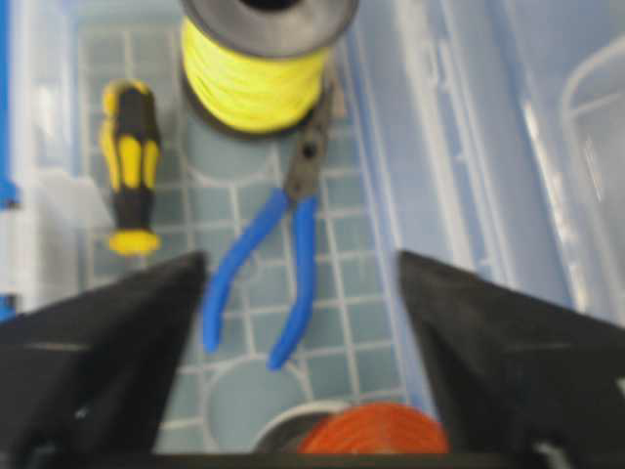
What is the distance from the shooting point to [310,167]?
0.34 meters

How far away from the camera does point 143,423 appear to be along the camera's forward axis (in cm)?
11.7

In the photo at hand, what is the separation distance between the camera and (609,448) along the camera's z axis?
7.9cm

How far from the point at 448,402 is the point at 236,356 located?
214mm

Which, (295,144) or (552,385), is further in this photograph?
(295,144)

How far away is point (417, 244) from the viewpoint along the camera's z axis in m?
0.34

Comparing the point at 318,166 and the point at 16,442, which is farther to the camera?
the point at 318,166

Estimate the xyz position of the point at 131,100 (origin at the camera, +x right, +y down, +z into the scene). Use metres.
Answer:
(-0.093, -0.075, 0.333)

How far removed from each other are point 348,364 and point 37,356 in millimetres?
253

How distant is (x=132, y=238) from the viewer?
0.31 m

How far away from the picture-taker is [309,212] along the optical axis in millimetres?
341

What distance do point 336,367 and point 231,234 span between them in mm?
89

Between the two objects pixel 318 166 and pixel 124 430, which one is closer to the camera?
pixel 124 430

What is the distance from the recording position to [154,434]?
0.12m

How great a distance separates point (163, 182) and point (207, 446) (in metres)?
0.14

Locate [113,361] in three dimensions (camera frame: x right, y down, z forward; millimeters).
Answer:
(-28, 17, 91)

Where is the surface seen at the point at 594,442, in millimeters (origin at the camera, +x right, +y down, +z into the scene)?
(36, 25, 79)

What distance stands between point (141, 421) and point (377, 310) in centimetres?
22.7

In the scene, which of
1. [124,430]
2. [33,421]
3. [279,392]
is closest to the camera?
[33,421]

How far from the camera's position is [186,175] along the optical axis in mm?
350

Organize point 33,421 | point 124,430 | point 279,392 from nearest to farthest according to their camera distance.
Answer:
point 33,421 → point 124,430 → point 279,392

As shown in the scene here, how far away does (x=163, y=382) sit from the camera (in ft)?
0.41

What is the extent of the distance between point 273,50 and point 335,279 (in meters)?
0.12
